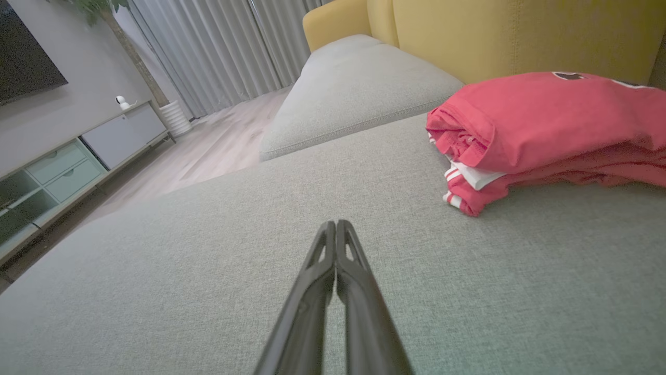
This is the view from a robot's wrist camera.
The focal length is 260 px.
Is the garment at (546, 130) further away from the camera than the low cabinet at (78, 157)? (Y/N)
N
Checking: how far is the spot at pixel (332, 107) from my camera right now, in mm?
654
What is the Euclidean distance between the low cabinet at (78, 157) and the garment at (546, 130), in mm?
2636
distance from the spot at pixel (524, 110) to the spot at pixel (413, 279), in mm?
165
